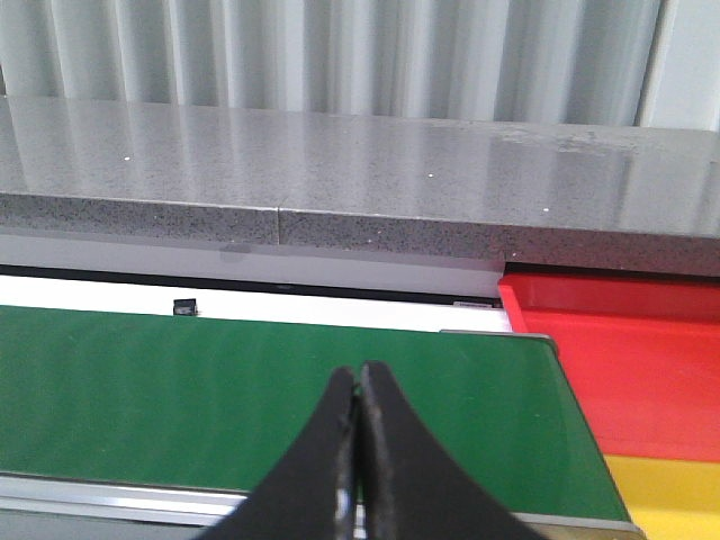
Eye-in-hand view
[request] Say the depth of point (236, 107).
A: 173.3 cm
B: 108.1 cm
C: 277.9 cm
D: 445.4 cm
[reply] B
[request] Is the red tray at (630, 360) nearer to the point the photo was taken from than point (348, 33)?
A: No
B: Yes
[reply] B
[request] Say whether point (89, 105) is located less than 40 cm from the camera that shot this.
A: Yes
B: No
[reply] B
